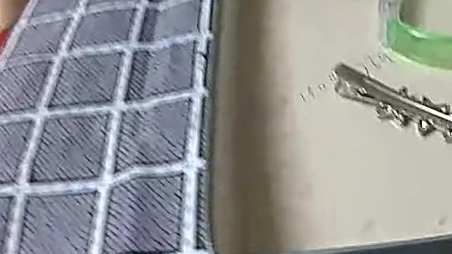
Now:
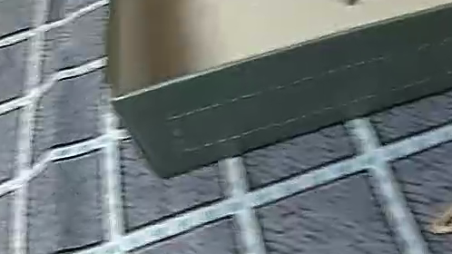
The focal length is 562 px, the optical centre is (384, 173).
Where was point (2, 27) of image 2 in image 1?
[78, 92]
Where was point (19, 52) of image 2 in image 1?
[95, 127]
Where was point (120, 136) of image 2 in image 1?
out of view
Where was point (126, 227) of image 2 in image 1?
out of view
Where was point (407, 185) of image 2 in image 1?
out of view
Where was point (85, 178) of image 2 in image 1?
out of view
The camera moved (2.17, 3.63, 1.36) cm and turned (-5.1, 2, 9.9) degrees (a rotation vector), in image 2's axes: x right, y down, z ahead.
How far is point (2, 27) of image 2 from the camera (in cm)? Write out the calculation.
Same point in image 1: (78, 92)
Lens distortion: too large to triangulate
Depth: about 21.4 cm
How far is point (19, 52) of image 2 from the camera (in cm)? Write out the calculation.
Same point in image 1: (95, 127)
Lens distortion: too large to triangulate
Depth: about 20.4 cm
